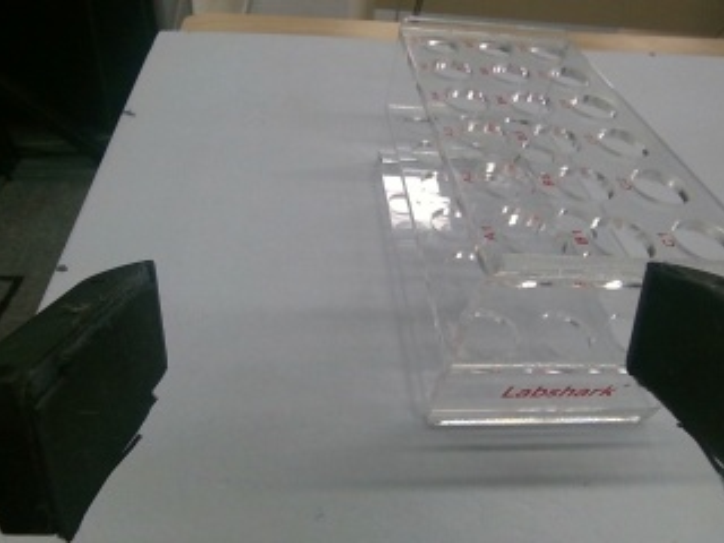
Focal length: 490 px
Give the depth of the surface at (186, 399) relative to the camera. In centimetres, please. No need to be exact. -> About 16 centimetres.
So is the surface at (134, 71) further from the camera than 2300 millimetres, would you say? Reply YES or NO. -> NO.
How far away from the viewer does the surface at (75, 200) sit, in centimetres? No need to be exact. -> About 120 centimetres.
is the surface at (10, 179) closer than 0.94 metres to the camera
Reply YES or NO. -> NO.
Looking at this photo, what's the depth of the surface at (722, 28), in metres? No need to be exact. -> About 1.51 metres.
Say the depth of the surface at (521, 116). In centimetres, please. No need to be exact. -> About 17 centimetres.
